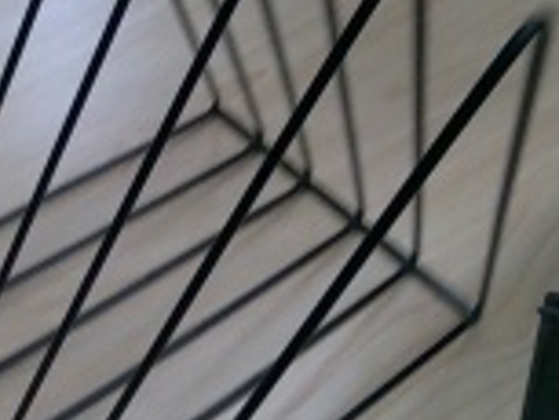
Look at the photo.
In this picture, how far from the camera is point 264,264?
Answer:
34.7 cm
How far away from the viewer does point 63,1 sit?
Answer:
45.0 cm
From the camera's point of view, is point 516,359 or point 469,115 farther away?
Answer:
point 516,359
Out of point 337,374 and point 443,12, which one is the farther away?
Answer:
point 443,12
